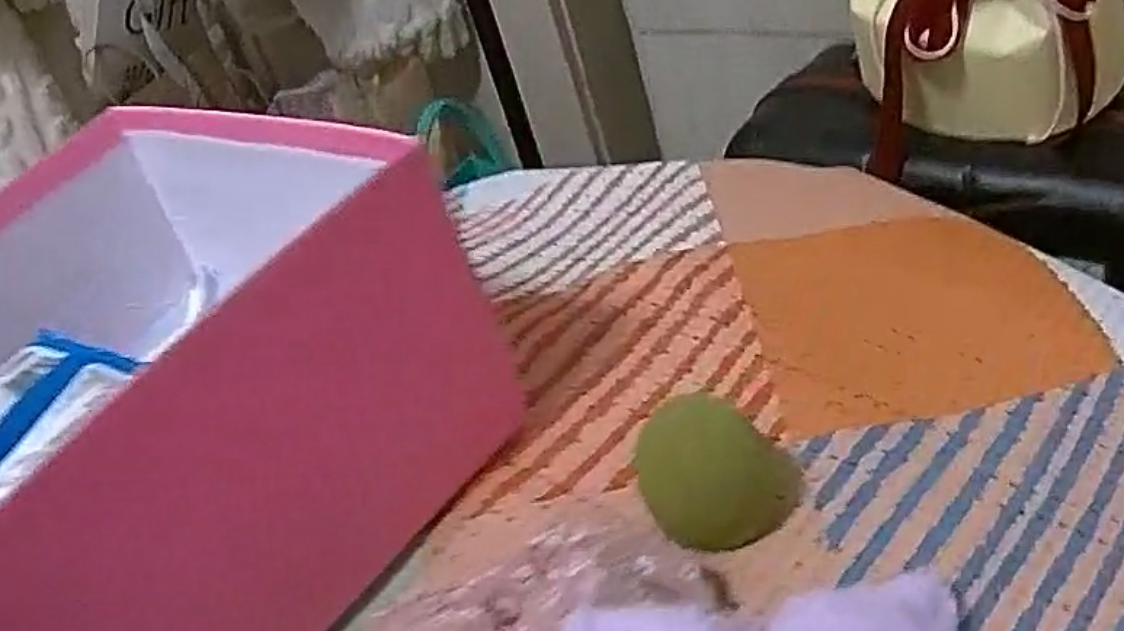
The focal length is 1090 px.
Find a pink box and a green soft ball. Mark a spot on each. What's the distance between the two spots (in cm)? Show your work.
Pink box: at (266, 465), depth ≈ 28.8 cm
Green soft ball: at (719, 486), depth ≈ 29.4 cm
Gap across the image ≈ 12.3 cm
Depth gap = 29.4 - 28.8 = 0.6 cm
Distance = √(gap across the image² + depth gap²) = √(12.3² + 0.6²) = 12.3 cm
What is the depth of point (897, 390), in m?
0.345
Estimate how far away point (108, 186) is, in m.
0.425
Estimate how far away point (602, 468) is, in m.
0.348
